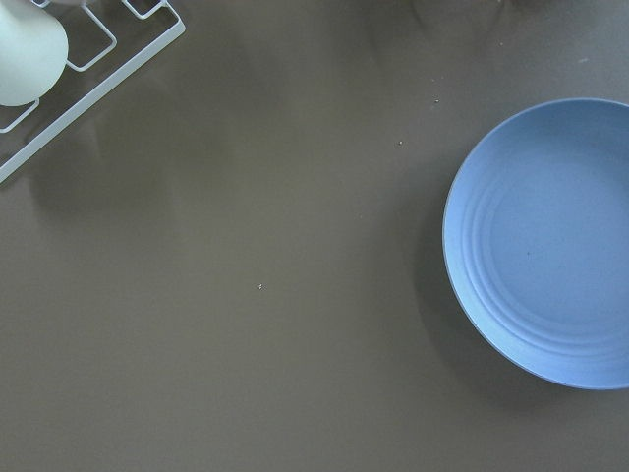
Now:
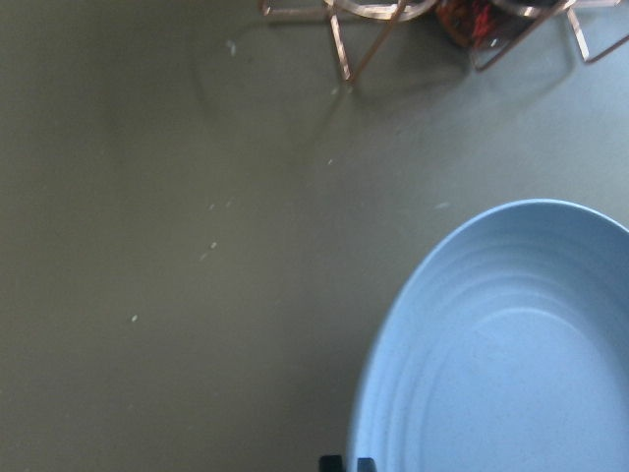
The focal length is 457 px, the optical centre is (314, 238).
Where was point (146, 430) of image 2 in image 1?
[401, 213]
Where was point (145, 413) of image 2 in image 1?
[400, 205]
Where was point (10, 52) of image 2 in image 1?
[314, 35]
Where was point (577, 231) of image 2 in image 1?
out of view
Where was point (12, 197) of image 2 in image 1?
[326, 107]
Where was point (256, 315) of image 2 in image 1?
[450, 156]
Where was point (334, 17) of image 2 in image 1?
out of view
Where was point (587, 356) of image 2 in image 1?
out of view
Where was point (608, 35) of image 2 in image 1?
out of view
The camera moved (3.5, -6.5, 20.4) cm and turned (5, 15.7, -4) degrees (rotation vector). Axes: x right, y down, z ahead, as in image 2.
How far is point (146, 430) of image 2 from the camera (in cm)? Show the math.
In image 1: (401, 213)
Lens distortion: small
Without the rotation = (401, 213) rotated by (-5, -15.7, 4) degrees = (275, 255)
Parallax in y = 255 - 430 = -175 px
Pixels from centre = 255 - 238 = 17 px
Depth = (focal length · move down - pixels from centre · move ahead) / parallax = (457 · (-6.5) - 17 · 20.4) / (-175) = (-2970.5 - 346.8) / (-175) = -3317.3 / (-175) = 19.0 cm
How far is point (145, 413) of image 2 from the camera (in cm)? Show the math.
In image 1: (400, 205)
Lens distortion: small
Without the rotation = (400, 205) rotated by (-5, -15.7, 4) degrees = (274, 247)
Parallax in y = 247 - 413 = -166 px
Pixels from centre = 247 - 238 = 9 px
Depth = (focal length · move down - pixels from centre · move ahead) / parallax = (457 · (-6.5) - 9 · 20.4) / (-166) = (-2970.5 - 183.6) / (-166) = -3154.1 / (-166) = 19.0 cm
